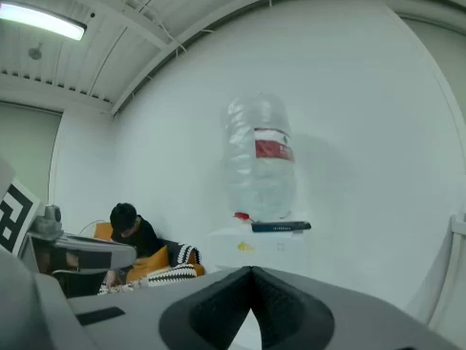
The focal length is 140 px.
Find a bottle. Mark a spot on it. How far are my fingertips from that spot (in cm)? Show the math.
Where the fingertips would meet: pixel (245, 264), depth ≈ 10.7 cm
Bottle: pixel (258, 157), depth ≈ 42.8 cm
Ahead = object depth − fingertip depth = 42.8 − 10.7 = 32.1 cm
Right of the fingertips ≈ 1.9 cm
Down from the fingertips ≈ -17.1 cm
Total distance = √(ahead² + right² + down²) = √(32.1² + 1.9² + (-17.1)²) = 36.4 cm
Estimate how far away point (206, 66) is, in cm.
95.3
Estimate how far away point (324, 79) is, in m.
0.586
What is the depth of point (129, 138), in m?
1.553
